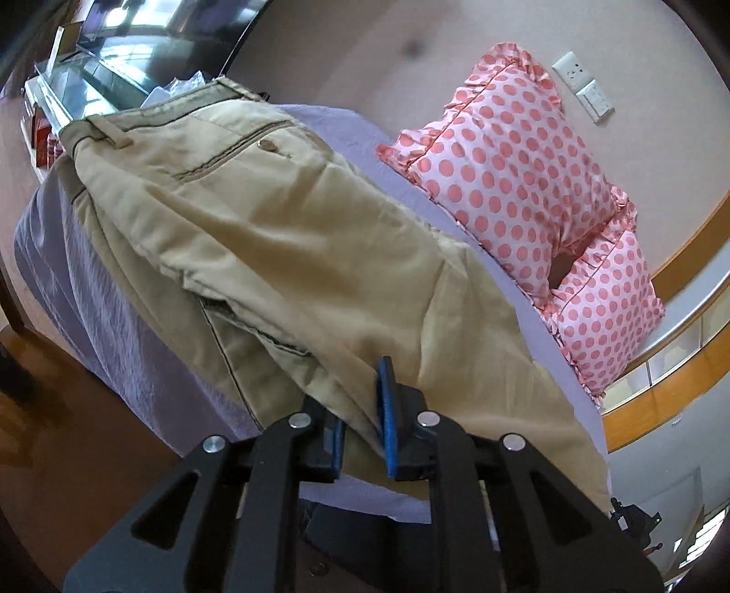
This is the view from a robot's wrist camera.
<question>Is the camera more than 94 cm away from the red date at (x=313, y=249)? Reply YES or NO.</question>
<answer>I'd need a view that shows the red date, and this one doesn't.</answer>
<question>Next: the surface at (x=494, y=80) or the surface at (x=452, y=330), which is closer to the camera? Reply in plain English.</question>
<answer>Checking the surface at (x=494, y=80) against the surface at (x=452, y=330), the one with less depth is the surface at (x=452, y=330).</answer>
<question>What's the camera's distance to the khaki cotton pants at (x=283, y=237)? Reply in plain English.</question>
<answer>The khaki cotton pants at (x=283, y=237) is at a depth of 13.2 cm.</answer>
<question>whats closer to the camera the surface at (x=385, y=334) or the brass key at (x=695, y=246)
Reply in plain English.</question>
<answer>I'd need a view that shows the brass key, and this one doesn't.</answer>
